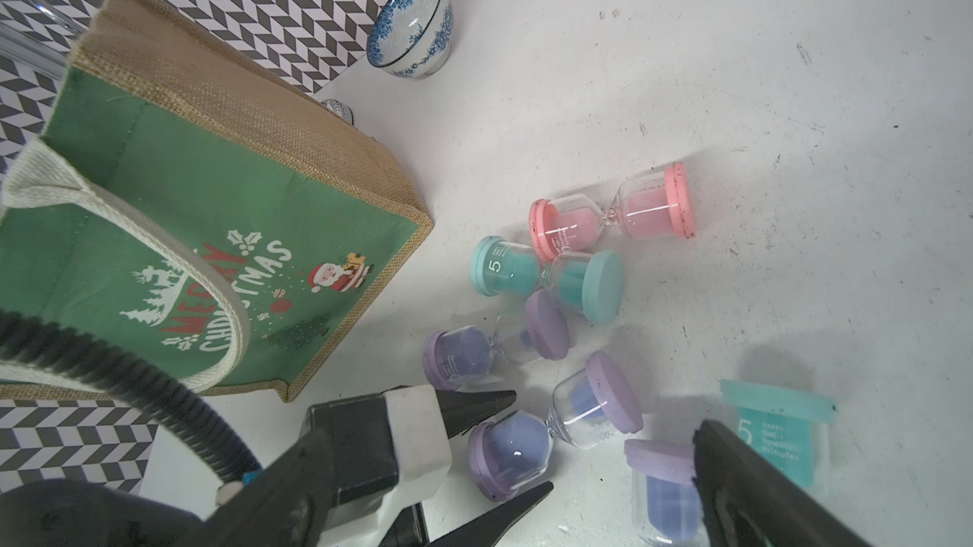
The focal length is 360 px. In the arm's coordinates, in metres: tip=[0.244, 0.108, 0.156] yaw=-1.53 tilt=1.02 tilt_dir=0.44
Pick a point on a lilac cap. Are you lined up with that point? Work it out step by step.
Lilac cap: pixel (612, 391)
Where the gripper would land if it went straight down: (625, 437)
Offset right in the picture ≈ 0.000 m
Offset up in the picture ≈ 0.022 m
Picture right, in the arm's axes = (cos(yaw), sin(yaw)) = (cos(-1.53), sin(-1.53)) = (0.041, -0.999)
Picture up, in the arm's axes = (-sin(yaw), cos(yaw)) = (0.999, 0.041)
Move = offset right × picture right + offset up × picture up = 0.000 × (0.041, -0.999) + 0.022 × (0.999, 0.041) = (0.022, 0.001) m
New position = tip + move = (0.244, 0.108) + (0.022, 0.001) = (0.266, 0.109) m
Distance to move = √(0.022² + 0.001²) = 0.022 m
Lined up (within 0.02 m)? 0.022 ≥ 0.02, so no
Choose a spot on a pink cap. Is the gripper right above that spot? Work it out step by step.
Pink cap: pixel (676, 187)
Where the gripper would land if it went straight down: (625, 437)
Offset right in the picture ≈ 0.054 m
Offset up in the picture ≈ 0.122 m
Picture right, in the arm's axes = (cos(yaw), sin(yaw)) = (cos(-1.53), sin(-1.53)) = (0.041, -0.999)
Picture up, in the arm's axes = (-sin(yaw), cos(yaw)) = (0.999, 0.041)
Move = offset right × picture right + offset up × picture up = 0.054 × (0.041, -0.999) + 0.122 × (0.999, 0.041) = (0.124, -0.049) m
New position = tip + move = (0.244, 0.108) + (0.124, -0.049) = (0.368, 0.059) m
Distance to move = √(0.124² + (-0.049)²) = 0.133 m
Lined up (within 0.02 m)? 0.133 ≥ 0.02, so no
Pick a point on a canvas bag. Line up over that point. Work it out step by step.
Canvas bag: pixel (208, 223)
Where the gripper would land if it went straight down: (625, 437)
Offset right in the picture ≈ -0.230 m
Offset up in the picture ≈ 0.122 m
Picture right, in the arm's axes = (cos(yaw), sin(yaw)) = (cos(-1.53), sin(-1.53)) = (0.041, -0.999)
Picture up, in the arm's axes = (-sin(yaw), cos(yaw)) = (0.999, 0.041)
Move = offset right × picture right + offset up × picture up = -0.230 × (0.041, -0.999) + 0.122 × (0.999, 0.041) = (0.112, 0.235) m
New position = tip + move = (0.244, 0.108) + (0.112, 0.235) = (0.356, 0.343) m
Distance to move = √(0.112² + 0.235²) = 0.260 m
Lined up to begin with (within 0.02 m)? 0.260 ≥ 0.02, so no
